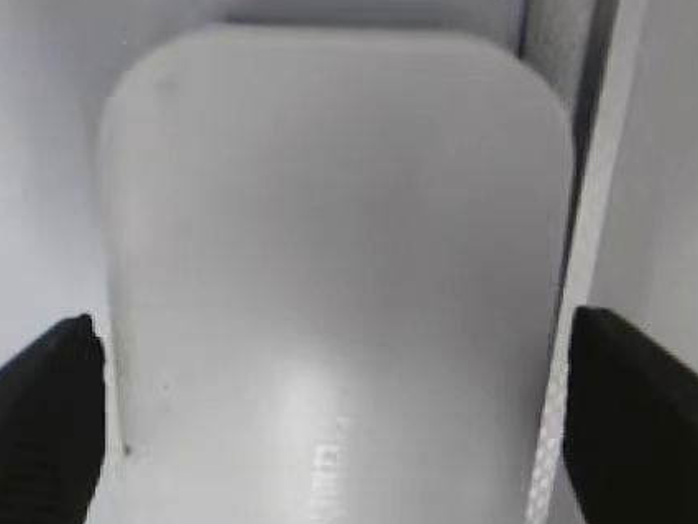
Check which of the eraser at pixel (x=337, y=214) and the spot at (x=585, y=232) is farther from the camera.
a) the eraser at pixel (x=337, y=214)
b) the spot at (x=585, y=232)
b)
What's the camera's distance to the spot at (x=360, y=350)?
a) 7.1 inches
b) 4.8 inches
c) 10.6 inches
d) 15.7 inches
b)
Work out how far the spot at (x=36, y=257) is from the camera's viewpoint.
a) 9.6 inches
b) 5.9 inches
b)
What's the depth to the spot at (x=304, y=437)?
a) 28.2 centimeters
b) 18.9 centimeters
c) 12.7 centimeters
c)
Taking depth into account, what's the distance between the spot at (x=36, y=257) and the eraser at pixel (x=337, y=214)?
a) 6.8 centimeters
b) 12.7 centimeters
a)
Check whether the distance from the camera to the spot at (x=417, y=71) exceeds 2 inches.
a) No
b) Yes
b)
